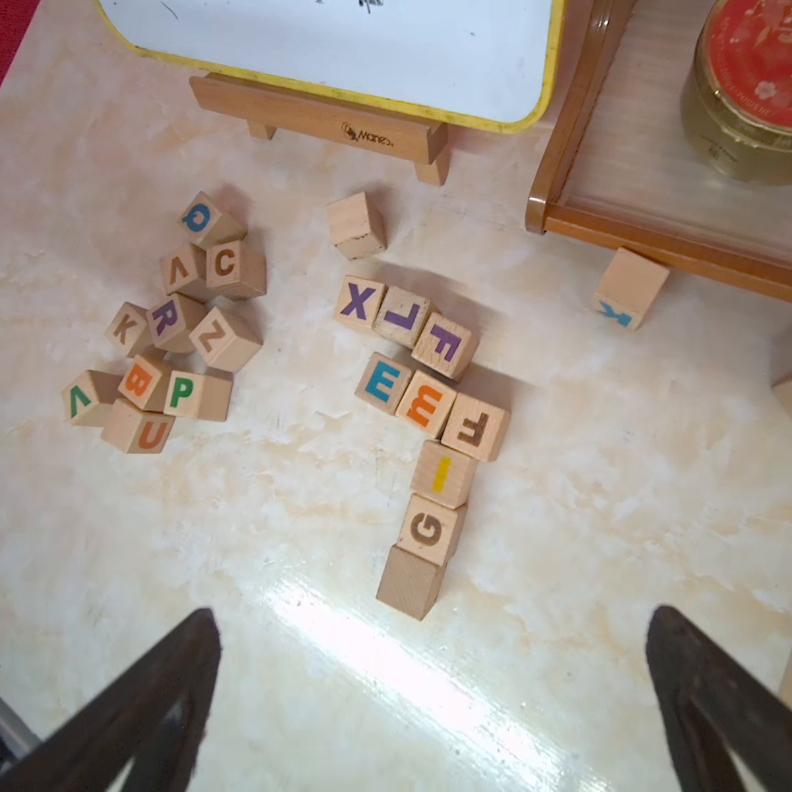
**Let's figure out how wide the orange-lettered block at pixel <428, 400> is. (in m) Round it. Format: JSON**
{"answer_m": 0.03}

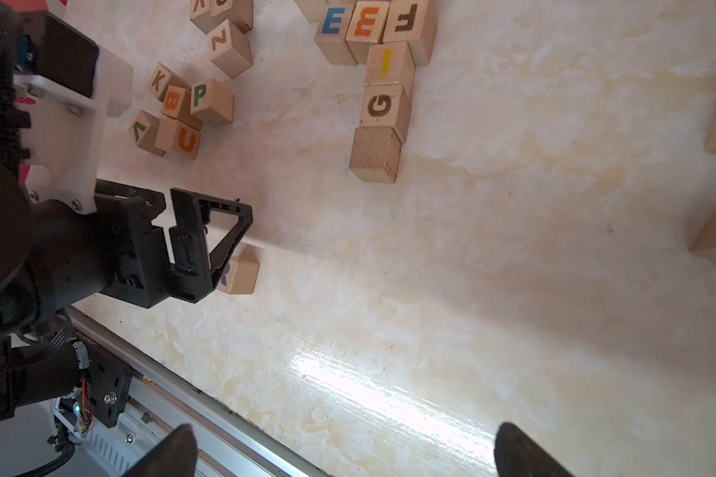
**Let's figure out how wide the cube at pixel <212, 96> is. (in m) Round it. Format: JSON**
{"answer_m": 0.04}

